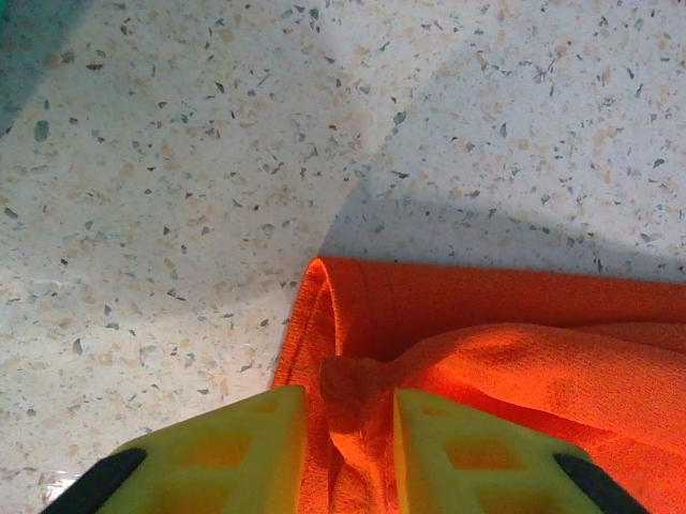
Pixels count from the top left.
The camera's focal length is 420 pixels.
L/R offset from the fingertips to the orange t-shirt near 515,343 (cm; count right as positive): 4.1
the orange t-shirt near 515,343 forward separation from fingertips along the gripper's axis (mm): 15
